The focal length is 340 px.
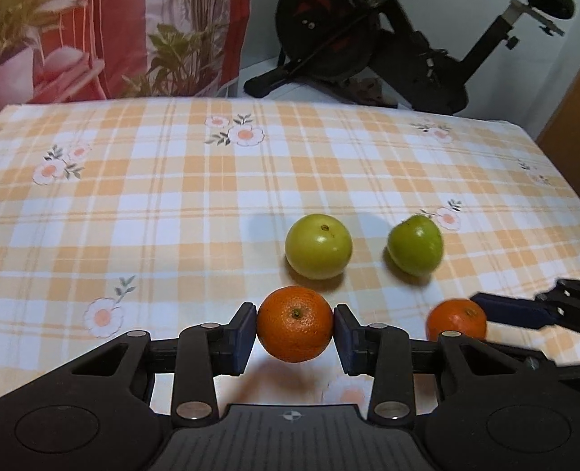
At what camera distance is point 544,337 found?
246mm

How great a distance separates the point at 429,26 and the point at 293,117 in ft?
3.855

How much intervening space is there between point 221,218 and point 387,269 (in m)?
0.143

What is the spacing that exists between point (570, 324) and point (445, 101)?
3.648 feet

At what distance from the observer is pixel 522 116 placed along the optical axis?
3.575 ft

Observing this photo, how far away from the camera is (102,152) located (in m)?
0.297

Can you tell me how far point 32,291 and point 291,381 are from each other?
0.669 ft

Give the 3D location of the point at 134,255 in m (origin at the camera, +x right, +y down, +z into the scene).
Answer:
(-0.118, 0.015, 0.237)

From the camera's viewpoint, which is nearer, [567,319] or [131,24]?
[567,319]

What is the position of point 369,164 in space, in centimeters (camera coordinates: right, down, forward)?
(8.4, -7.6, 34.8)

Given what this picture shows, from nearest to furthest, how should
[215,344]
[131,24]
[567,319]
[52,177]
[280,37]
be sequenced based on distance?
[215,344]
[567,319]
[52,177]
[131,24]
[280,37]

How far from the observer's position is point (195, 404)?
6.1 centimetres

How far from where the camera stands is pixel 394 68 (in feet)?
3.605

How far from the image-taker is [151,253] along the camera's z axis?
0.241m

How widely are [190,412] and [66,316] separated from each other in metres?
0.198

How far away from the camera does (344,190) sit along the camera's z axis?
316 mm

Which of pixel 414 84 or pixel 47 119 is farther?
pixel 414 84

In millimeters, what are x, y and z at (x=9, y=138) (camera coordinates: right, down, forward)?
(-341, -117, 290)

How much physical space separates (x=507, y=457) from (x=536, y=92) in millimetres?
1471

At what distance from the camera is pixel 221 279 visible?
23.9 centimetres

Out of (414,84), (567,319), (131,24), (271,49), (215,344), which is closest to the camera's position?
(215,344)

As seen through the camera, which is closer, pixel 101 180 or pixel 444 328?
pixel 444 328

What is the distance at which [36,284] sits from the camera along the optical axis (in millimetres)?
204
